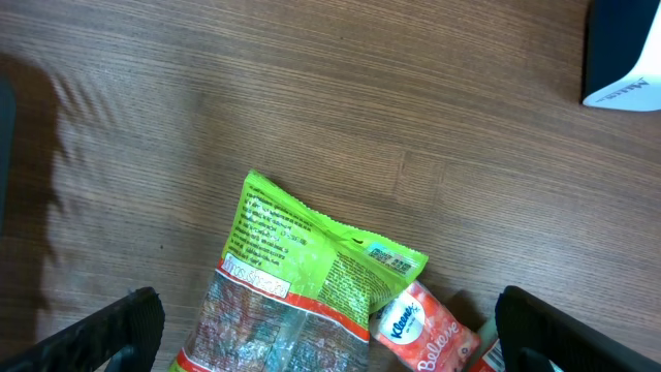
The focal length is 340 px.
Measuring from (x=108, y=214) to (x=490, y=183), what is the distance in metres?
0.30

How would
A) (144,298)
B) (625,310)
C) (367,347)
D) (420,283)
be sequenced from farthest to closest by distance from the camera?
(625,310)
(420,283)
(367,347)
(144,298)

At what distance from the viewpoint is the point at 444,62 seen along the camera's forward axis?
0.28 metres

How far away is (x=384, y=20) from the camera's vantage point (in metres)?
0.28

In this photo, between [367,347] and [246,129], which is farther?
[246,129]

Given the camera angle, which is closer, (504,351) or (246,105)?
(504,351)

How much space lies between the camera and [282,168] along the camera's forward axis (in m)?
0.26

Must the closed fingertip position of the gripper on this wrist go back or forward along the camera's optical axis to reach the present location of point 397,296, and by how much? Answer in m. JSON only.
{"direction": "forward", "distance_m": 0.149}

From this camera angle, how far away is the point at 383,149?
0.27m

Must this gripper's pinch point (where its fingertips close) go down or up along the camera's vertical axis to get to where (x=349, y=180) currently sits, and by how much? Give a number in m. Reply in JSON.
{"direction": "up", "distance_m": 0.039}

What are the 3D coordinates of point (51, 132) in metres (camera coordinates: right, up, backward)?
(-0.199, 0.038, -0.235)

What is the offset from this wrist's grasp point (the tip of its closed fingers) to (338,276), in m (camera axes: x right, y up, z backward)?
(0.005, -0.026, -0.127)

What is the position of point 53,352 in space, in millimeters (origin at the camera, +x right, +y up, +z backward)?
(-51, -30, -60)

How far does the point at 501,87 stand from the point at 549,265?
0.536 ft

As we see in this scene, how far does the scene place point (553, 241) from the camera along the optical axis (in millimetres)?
297

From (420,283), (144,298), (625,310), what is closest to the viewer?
(144,298)

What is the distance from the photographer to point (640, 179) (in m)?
0.31

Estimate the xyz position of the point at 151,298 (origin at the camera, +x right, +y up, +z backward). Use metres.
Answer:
(-0.049, -0.030, -0.090)

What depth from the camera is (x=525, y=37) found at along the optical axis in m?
0.30

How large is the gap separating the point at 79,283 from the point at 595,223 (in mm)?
429

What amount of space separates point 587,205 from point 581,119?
79 mm

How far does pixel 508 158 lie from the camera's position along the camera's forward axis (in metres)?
0.29

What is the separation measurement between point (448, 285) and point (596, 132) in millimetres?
199

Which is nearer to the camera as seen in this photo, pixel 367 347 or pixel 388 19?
pixel 367 347

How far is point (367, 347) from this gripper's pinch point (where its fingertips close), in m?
0.15

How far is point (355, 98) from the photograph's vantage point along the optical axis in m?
0.27

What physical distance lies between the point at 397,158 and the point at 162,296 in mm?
208
